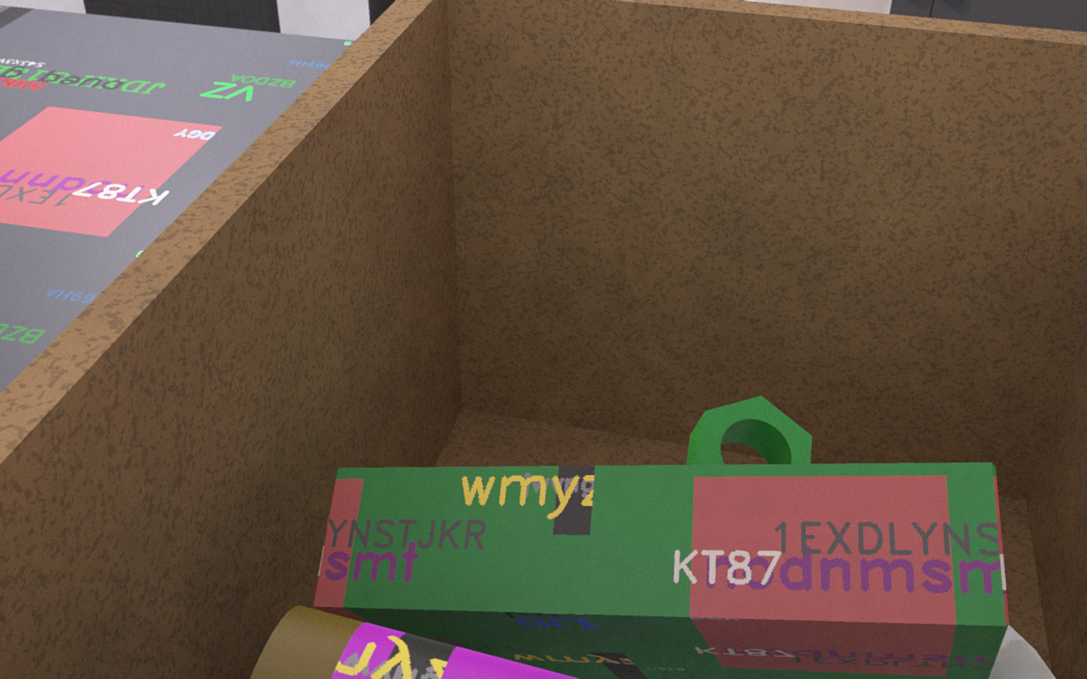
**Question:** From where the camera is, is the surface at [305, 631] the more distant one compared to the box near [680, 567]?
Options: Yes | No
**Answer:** No

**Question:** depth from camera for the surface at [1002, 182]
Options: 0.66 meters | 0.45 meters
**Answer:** 0.45 meters

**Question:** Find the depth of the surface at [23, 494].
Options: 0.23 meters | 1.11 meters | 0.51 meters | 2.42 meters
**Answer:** 0.23 meters

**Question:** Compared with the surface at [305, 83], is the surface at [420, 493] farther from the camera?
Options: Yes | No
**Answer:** No

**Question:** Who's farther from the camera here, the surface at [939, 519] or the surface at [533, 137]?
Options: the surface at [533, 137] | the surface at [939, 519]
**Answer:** the surface at [533, 137]

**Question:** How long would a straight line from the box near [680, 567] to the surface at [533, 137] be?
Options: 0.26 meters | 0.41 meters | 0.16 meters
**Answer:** 0.26 meters

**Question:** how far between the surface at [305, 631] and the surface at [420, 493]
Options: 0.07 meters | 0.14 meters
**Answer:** 0.07 meters

